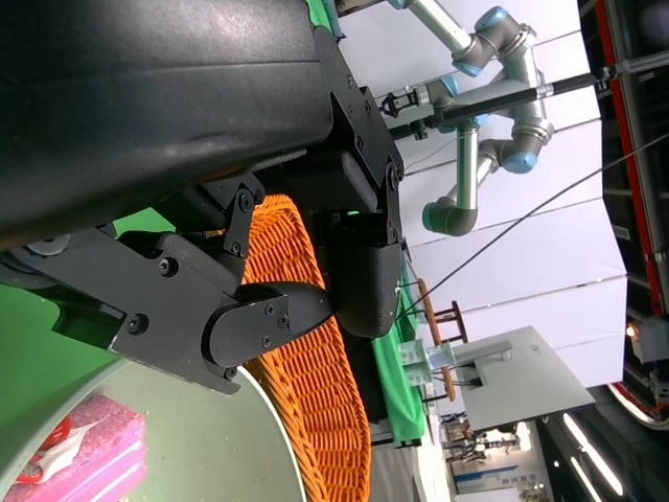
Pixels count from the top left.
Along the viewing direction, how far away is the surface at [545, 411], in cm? 115.5 cm
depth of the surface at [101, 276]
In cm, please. 7.3 cm
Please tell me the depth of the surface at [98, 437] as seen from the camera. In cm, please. 17.1 cm
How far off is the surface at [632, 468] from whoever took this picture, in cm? 434.5 cm
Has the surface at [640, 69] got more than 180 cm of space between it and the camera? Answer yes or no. No
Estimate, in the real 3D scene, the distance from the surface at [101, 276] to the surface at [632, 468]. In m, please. 5.797 m
